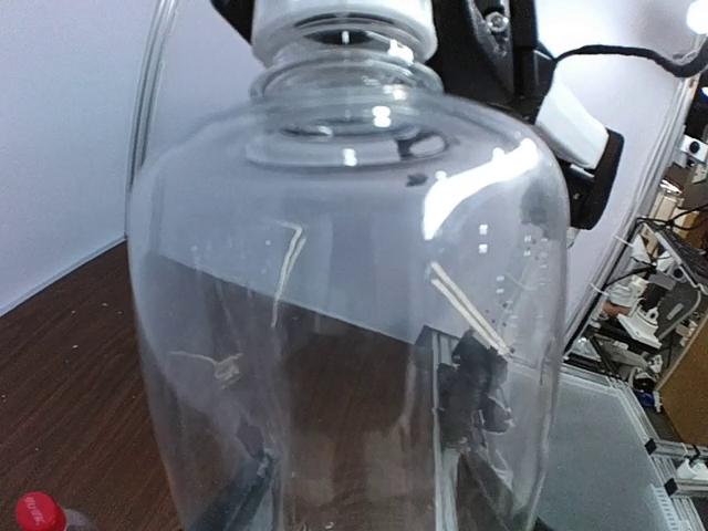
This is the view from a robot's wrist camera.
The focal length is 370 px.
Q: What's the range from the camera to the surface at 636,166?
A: 564 millimeters from the camera.
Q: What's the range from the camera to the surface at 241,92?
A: 624 millimeters from the camera.
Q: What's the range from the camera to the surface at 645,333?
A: 1038 millimeters from the camera.
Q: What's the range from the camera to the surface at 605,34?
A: 478 millimeters from the camera.
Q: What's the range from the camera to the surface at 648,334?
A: 1037 millimeters from the camera.
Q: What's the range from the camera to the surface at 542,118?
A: 270 millimeters from the camera.
